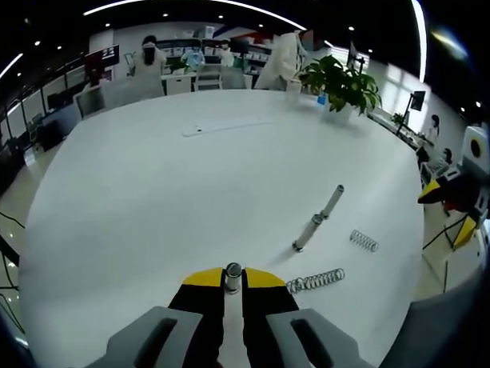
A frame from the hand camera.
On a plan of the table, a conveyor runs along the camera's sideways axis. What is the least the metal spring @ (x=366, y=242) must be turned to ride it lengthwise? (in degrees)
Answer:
29
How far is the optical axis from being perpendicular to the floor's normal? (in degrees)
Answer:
40
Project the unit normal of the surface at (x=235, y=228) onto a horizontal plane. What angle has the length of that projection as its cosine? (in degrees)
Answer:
90
